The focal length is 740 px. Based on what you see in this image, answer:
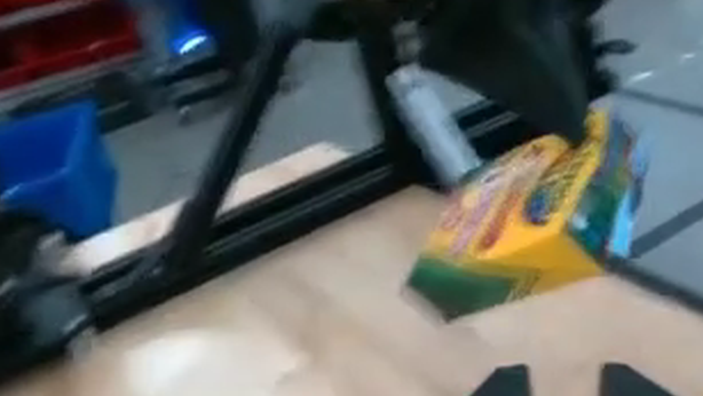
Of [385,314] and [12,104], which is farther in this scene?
[12,104]

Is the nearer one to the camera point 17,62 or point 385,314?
point 385,314

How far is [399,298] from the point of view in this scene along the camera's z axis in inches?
21.52

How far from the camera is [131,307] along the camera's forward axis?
0.623m

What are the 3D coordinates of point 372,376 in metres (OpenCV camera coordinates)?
(0.014, 0.114, 0.472)

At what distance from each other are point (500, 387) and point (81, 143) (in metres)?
1.985

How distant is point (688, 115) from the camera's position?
277.6 centimetres

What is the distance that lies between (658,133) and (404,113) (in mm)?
2304

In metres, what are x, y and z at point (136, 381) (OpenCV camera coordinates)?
(-0.146, 0.128, 0.539)

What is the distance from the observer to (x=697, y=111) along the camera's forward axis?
2.779 meters

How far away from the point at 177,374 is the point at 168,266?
0.121m

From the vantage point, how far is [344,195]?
2.264 feet

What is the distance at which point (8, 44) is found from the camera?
4.021m

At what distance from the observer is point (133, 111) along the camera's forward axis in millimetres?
3951

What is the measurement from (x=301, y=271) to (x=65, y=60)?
3.789m

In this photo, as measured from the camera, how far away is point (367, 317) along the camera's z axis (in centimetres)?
53.6

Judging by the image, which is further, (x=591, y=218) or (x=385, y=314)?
(x=385, y=314)

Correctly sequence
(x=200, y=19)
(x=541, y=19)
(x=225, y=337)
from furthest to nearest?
(x=200, y=19), (x=225, y=337), (x=541, y=19)

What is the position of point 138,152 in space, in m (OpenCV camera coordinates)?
(-0.920, -0.191, 3.586)

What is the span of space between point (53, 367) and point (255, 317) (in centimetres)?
14.9

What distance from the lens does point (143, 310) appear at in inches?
24.62

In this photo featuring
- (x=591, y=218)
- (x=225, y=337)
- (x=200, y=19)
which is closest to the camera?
(x=591, y=218)

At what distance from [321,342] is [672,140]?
2.427 m
